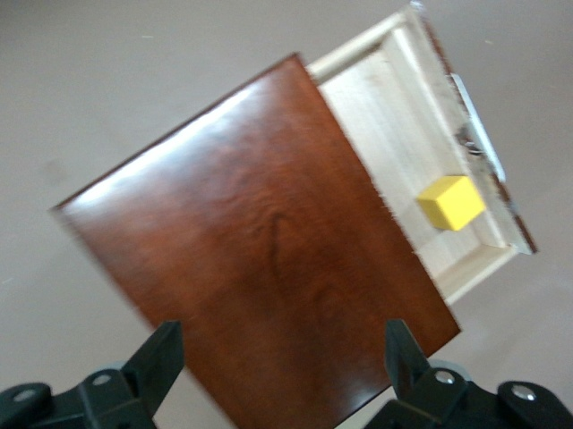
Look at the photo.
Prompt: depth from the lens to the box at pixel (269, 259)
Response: 33.4 cm

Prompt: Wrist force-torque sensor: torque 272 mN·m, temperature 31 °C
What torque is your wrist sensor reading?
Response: The wrist sensor reads a torque of 272 mN·m.

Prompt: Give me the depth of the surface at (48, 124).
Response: 47.2 cm

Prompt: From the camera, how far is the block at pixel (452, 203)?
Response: 41.1 cm

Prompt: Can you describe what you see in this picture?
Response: A dark, glossy wooden cabinet with a pale drawer pulled open and a yellow block inside it sits on a grey surface, with your two black gripper fingers at the bottom.

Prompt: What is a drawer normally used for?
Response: A drawer is normally used for storing things and keeping them out of the way.

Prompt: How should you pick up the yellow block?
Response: Grip it by opposite sides and lift straight up.

